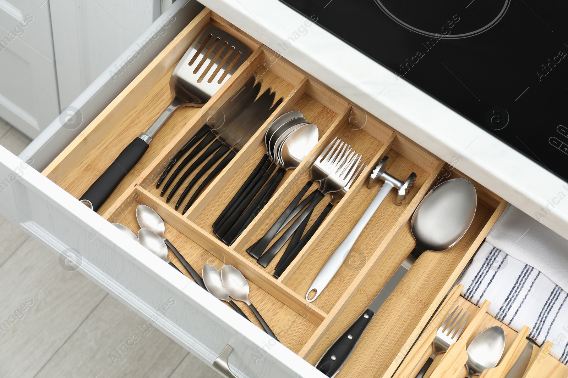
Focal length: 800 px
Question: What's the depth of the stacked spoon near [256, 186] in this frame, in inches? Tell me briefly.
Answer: Estimated at 43.0 inches.

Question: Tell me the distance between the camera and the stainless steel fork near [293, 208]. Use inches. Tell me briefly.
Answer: Maybe 42.7 inches.

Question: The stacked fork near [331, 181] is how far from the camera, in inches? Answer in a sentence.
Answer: Its depth is about 43.0 inches.

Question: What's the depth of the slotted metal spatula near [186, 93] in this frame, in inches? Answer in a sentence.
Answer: I'd say 43.7 inches.

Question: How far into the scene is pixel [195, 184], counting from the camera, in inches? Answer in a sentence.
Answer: The depth is 43.2 inches.

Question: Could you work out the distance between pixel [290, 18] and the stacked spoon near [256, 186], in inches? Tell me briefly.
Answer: Estimated: 9.2 inches.

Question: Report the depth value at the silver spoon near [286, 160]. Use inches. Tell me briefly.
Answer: 43.6 inches, roughly.

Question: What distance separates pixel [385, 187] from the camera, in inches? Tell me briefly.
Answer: Somewhere near 43.2 inches.

